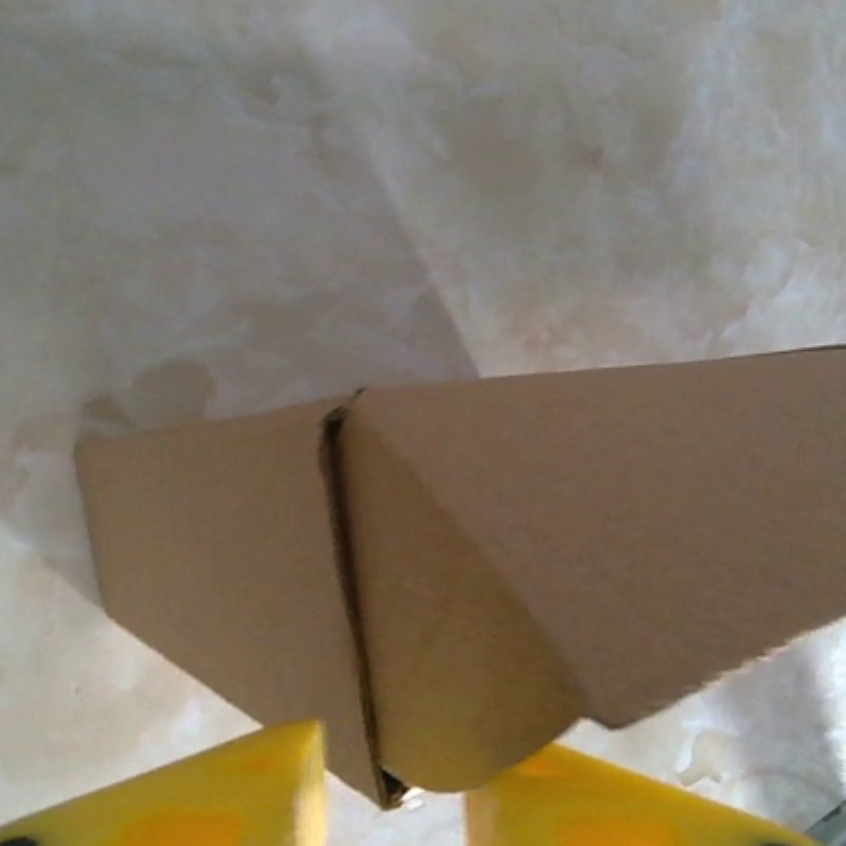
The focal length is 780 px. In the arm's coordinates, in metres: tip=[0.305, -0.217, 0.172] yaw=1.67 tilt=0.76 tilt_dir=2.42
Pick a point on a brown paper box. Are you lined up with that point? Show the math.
Brown paper box: at (449, 570)
Where the gripper would land if lowered vertically: (383, 756)
Offset right in the image: about -0.004 m
Offset up in the image: about 0.024 m
Image right, in the arm's axes = (cos(yaw), sin(yaw)) = (cos(1.67), sin(1.67)) = (-0.099, 0.995)
Image up, in the arm's axes = (-sin(yaw), cos(yaw)) = (-0.995, -0.099)
Move = offset right * image right + offset up * image up = -0.004 * (-0.099, 0.995) + 0.024 * (-0.995, -0.099) = (-0.023, -0.006) m
Target = tip + move = (0.305, -0.217) + (-0.023, -0.006) = (0.282, -0.223) m
Length of the move = sqrt((-0.023)^2 + (-0.006)^2) = 0.024 m
Lined up (within 0.02 m)? 0.024 >= 0.02, so no
